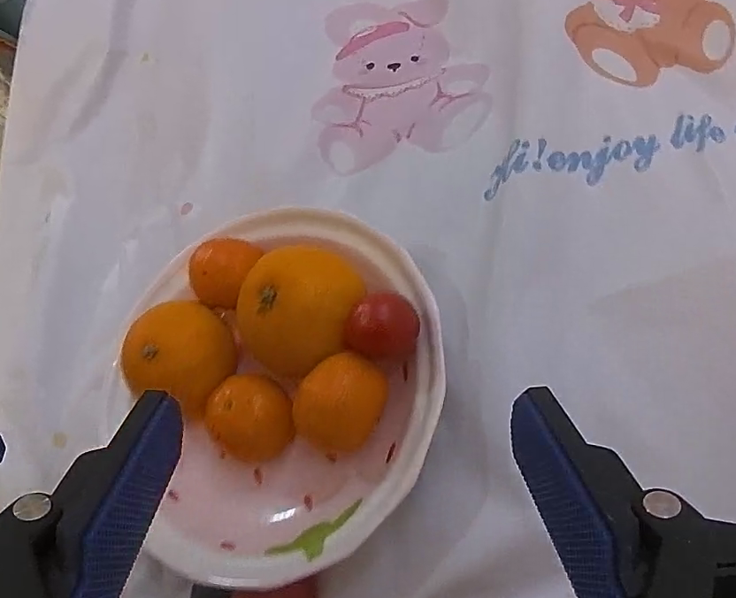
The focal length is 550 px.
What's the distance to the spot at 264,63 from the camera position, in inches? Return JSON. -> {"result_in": 14.4}
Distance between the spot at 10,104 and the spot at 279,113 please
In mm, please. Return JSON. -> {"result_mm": 294}
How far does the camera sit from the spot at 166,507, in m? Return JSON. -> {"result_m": 0.259}
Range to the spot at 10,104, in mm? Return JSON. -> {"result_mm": 411}
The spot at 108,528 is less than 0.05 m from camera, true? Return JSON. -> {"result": false}
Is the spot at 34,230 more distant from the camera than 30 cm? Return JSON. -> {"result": true}
